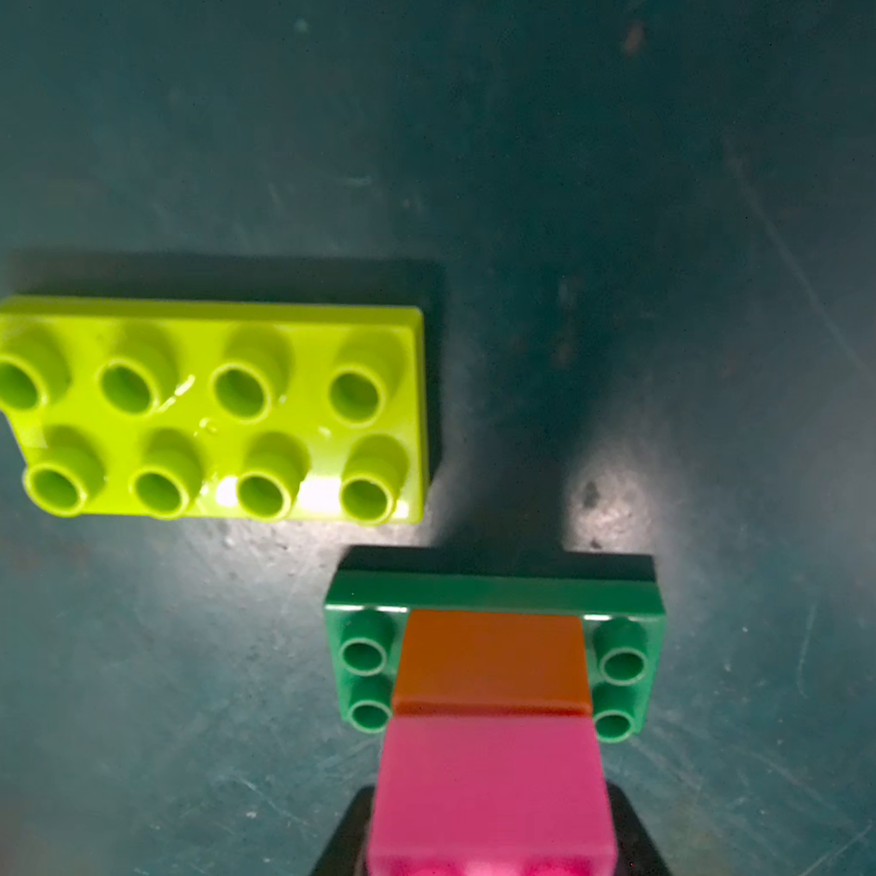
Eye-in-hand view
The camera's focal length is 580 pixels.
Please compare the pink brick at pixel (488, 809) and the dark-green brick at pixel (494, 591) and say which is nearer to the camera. pink brick
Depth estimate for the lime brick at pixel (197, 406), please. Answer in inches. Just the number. 3.5
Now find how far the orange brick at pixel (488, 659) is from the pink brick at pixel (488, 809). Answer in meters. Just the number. 0.024
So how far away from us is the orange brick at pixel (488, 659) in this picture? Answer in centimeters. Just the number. 9.8
